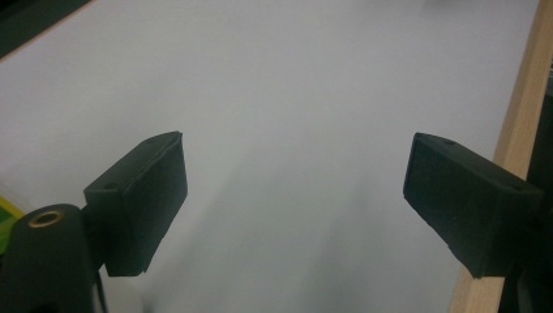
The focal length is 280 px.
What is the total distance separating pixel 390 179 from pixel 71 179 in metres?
0.229

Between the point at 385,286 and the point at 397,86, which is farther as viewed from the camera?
the point at 397,86

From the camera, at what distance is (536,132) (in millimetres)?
173

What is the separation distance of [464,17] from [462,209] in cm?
24.3

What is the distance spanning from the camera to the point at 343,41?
0.842ft

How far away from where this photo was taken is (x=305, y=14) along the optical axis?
0.966 ft

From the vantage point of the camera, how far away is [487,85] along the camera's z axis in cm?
19.6

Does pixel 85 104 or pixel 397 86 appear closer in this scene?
pixel 397 86

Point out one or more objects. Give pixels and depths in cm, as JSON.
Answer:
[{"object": "yellow pouch", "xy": [7, 210], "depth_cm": 20.3}]

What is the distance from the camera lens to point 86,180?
0.210 m

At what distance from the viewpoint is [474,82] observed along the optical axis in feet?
0.654

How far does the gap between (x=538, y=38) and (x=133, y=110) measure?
0.329 metres

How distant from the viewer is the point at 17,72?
0.332m

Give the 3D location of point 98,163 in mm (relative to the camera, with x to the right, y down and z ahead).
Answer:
(-138, 5, 218)

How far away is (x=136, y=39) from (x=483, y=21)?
1.152 feet

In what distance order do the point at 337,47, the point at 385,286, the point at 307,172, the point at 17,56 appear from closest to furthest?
the point at 385,286, the point at 307,172, the point at 337,47, the point at 17,56

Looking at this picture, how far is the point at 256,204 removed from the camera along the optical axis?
0.571 feet

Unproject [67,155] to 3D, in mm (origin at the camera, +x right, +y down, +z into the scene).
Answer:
(-172, -1, 230)
